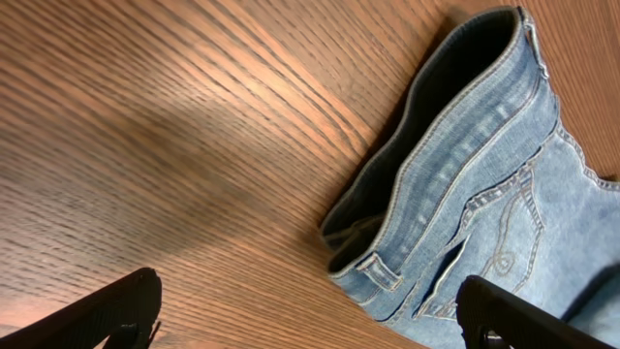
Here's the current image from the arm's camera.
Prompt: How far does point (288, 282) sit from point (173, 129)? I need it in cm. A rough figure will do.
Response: 12 cm

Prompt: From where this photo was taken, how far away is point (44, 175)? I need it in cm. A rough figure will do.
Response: 13 cm

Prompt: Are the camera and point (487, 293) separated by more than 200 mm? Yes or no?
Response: no

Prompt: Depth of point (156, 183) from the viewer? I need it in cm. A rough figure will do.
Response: 15 cm

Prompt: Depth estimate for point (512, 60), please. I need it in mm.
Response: 165 mm

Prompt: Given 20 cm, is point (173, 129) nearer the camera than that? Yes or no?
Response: yes

